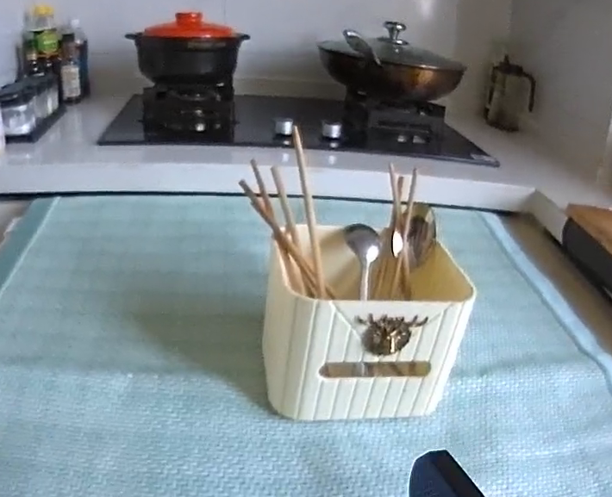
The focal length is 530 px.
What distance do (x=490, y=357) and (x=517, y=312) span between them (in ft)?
0.398

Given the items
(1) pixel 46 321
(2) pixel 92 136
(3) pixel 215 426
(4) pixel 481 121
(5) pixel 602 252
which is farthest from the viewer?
(4) pixel 481 121

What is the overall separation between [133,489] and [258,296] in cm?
29.2

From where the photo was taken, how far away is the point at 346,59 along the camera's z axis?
0.998 meters

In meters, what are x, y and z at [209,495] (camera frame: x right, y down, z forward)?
(-0.066, 0.183, 0.360)

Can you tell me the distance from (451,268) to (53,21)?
1172mm

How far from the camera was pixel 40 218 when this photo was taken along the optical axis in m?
0.720

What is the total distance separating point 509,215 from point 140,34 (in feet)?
2.537

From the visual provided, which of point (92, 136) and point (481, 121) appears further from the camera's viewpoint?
point (481, 121)

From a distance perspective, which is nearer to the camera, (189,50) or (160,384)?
(160,384)

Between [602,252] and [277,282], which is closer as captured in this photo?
[277,282]

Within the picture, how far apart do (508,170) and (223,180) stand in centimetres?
55.0

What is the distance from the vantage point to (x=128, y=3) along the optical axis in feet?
3.857

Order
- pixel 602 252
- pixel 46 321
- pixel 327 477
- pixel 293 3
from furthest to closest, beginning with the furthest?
pixel 293 3 → pixel 602 252 → pixel 46 321 → pixel 327 477

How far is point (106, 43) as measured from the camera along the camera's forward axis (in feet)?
3.969

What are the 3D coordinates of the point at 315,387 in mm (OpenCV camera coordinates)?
(10, 111, 423)

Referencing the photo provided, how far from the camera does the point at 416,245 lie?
0.499m

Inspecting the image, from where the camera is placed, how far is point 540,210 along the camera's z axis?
0.882 m

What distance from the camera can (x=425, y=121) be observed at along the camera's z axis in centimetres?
107.2

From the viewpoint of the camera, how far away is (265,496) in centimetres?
36.8

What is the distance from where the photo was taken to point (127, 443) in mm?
391

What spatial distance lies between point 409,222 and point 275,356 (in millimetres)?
177

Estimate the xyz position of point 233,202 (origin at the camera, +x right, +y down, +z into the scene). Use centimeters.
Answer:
(-11.1, -7.1, 81.8)
